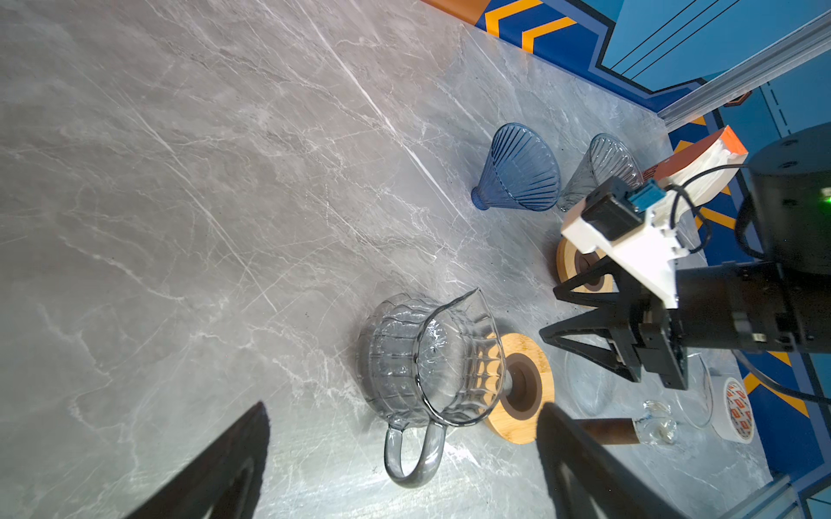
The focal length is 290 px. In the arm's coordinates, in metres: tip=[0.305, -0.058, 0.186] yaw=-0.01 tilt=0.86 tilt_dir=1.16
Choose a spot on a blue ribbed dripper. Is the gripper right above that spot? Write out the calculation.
Blue ribbed dripper: pixel (517, 173)
Spot straight below the gripper: (315, 379)
Offset right in the image: about 0.212 m
Offset up in the image: about 0.213 m
Image right, in the arm's axes = (cos(yaw), sin(yaw)) = (cos(-0.01), sin(-0.01)) = (1.000, -0.010)
Image up, in the arm's axes = (-sin(yaw), cos(yaw)) = (0.010, 1.000)
Move = offset right * image right + offset up * image up = 0.212 * (1.000, -0.010) + 0.213 * (0.010, 1.000) = (0.214, 0.211) m
Target = tip + move = (0.305, -0.058) + (0.214, 0.211) = (0.519, 0.153) m
Length of the move = sqrt(0.214^2 + 0.211^2) = 0.301 m
Lined up (within 0.02 m)? 0.301 >= 0.02, so no
